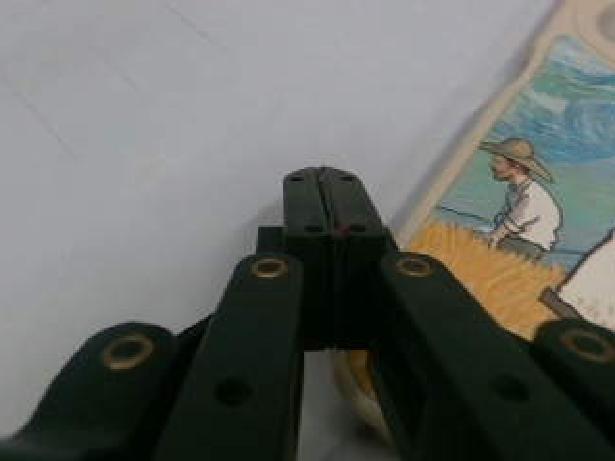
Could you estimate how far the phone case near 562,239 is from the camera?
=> About 10.7 cm from the camera.
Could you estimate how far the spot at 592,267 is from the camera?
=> About 10.3 cm from the camera.
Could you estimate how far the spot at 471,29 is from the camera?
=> About 13.8 cm from the camera.
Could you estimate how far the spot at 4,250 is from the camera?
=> About 11.6 cm from the camera.
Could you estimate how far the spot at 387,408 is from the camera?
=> About 7.5 cm from the camera.
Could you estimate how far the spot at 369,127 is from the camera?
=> About 12.5 cm from the camera.
